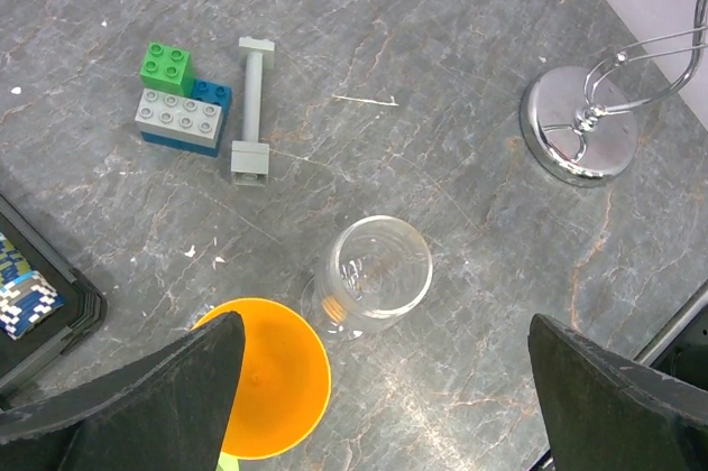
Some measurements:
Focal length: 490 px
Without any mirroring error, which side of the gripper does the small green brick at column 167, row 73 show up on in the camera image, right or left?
left
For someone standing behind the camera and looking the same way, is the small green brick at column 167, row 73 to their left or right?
left
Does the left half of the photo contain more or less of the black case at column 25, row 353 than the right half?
more
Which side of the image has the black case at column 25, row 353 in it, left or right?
left
